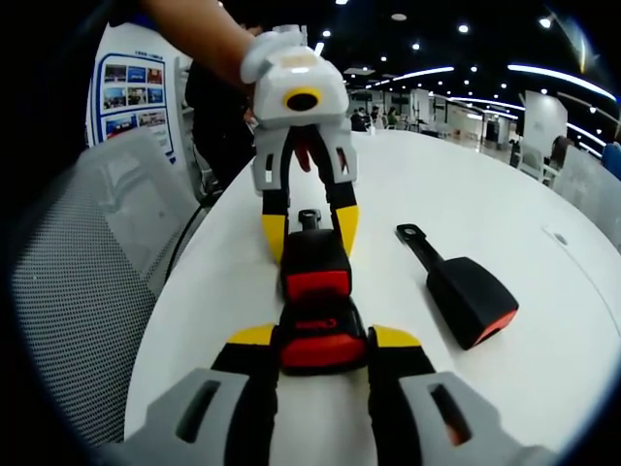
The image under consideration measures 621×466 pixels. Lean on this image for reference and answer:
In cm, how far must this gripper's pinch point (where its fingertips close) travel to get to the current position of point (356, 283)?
5.4

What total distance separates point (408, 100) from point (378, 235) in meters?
6.60

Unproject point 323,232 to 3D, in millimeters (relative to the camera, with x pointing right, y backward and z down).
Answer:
(4, -185, -6)

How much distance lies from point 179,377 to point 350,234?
0.18 meters

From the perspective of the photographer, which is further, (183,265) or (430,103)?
(430,103)

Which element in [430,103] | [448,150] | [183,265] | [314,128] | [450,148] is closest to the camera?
[314,128]

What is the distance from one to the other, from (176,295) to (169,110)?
2.41 metres

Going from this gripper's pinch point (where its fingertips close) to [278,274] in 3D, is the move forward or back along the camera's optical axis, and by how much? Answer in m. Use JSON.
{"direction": "forward", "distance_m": 0.055}

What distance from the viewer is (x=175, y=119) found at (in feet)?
5.11

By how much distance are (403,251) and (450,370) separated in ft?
0.41

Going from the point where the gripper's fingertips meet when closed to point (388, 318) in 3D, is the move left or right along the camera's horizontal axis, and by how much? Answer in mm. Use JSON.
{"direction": "right", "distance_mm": 46}

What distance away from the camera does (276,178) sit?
0.565ft

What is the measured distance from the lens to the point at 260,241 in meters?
0.23

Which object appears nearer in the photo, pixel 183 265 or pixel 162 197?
pixel 183 265

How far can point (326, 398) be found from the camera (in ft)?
0.30

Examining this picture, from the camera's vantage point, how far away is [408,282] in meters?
0.16

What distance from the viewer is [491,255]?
0.568ft

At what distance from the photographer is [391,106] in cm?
499.0

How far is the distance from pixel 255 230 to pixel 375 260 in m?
0.15

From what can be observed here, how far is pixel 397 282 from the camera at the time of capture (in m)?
0.16

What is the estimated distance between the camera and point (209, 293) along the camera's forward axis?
0.531ft

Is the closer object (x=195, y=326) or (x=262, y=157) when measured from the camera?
(x=195, y=326)

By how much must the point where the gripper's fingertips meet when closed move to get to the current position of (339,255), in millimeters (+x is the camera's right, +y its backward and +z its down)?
(11, -24, -49)

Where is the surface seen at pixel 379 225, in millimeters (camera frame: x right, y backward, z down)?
(73, -237, -16)

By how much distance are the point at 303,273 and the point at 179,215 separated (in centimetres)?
23.7

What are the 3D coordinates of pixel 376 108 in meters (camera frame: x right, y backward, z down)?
(1.781, -5.192, -3.988)

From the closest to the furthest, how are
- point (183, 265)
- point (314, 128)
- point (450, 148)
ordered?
point (314, 128), point (183, 265), point (450, 148)
